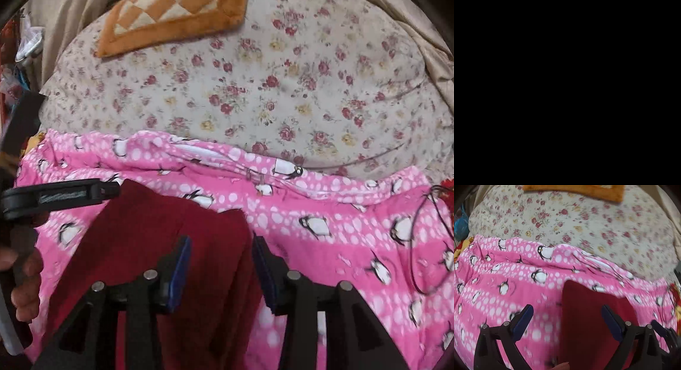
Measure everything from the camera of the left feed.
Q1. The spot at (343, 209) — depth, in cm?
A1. 25.8 centimeters

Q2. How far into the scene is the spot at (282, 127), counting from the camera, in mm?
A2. 290 millimeters

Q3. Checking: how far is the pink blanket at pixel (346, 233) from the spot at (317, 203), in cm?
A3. 7.4 centimeters

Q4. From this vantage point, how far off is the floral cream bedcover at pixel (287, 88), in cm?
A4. 28.8 centimeters

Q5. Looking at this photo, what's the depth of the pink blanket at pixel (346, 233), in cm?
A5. 22.0 centimeters

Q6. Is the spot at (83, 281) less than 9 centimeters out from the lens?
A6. no

